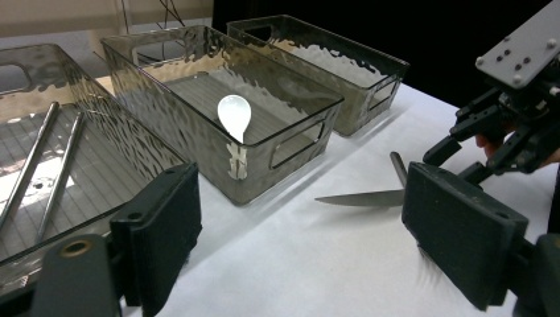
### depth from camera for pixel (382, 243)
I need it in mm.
Pixel (382, 243) sits 268 mm from the camera.

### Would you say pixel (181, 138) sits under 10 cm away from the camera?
No

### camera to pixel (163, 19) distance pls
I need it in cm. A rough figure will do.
The distance from the camera to pixel (163, 19) is 162 cm.

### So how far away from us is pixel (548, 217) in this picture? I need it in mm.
Measured from the camera, pixel (548, 217) is 338 mm away.

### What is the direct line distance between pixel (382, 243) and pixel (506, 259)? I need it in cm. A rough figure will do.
The distance separating pixel (382, 243) and pixel (506, 259) is roughly 22 cm.

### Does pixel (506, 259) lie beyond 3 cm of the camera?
Yes

